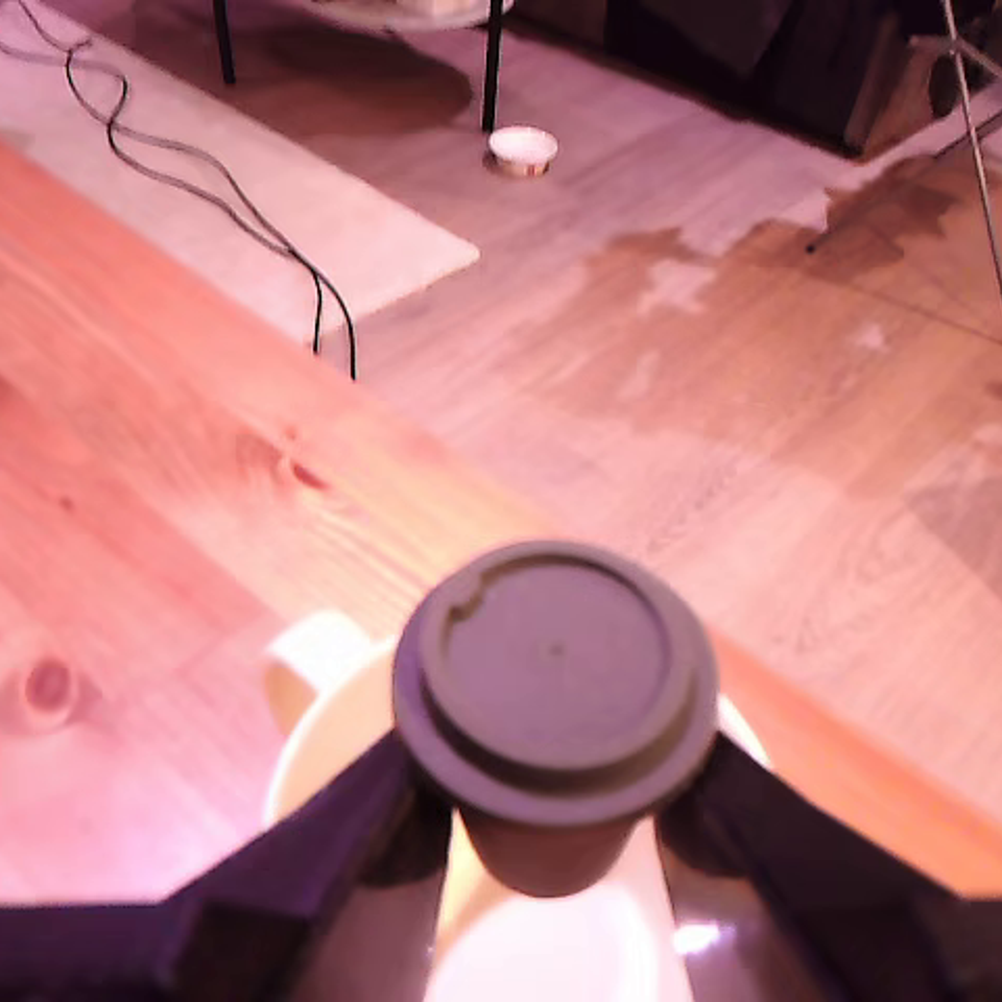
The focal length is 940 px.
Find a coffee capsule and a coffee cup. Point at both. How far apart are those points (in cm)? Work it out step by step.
Coffee capsule: pixel (556, 685), depth ≈ 9.6 cm
Coffee cup: pixel (326, 721), depth ≈ 15.7 cm
Gap in the image plane ≈ 3.9 cm
Depth gap = 15.7 - 9.6 = 6.1 cm
Total distance = √(gap in the image plane² + depth gap²) = √(3.9² + 6.1²) = 7.2 cm
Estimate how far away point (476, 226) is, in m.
1.782
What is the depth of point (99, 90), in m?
2.027
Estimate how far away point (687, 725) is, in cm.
9.7
